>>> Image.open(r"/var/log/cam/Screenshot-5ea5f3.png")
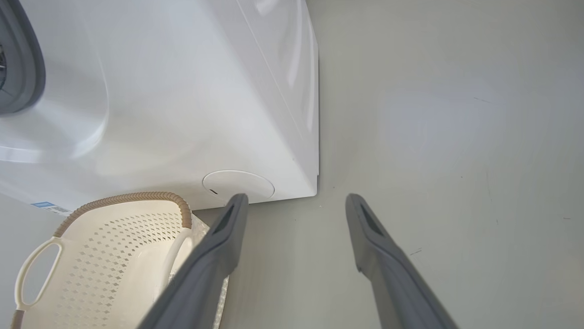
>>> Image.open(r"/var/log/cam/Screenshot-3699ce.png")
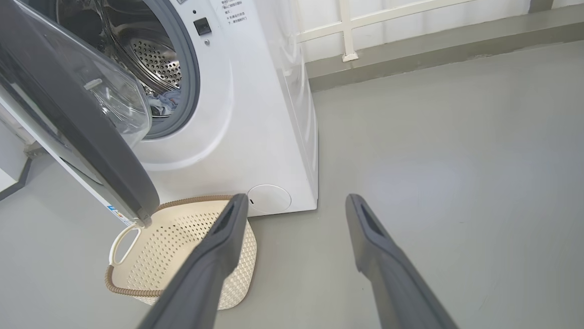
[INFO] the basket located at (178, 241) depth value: 0.633 m.
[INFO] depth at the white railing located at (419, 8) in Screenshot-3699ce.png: 1.028 m.
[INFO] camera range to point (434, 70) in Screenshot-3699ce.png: 1.055 m.
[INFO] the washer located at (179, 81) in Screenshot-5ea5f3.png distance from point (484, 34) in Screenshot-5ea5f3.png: 0.578 m.
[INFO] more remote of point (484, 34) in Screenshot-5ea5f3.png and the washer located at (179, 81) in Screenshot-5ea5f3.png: Point (484, 34) in Screenshot-5ea5f3.png.
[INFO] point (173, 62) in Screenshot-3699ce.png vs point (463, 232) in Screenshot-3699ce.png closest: Point (463, 232) in Screenshot-3699ce.png.
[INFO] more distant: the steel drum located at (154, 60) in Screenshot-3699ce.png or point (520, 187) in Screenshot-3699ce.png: The steel drum located at (154, 60) in Screenshot-3699ce.png.
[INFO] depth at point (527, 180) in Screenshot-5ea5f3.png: 0.312 m.
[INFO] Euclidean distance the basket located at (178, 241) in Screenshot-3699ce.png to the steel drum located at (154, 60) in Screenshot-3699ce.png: 0.526 m.
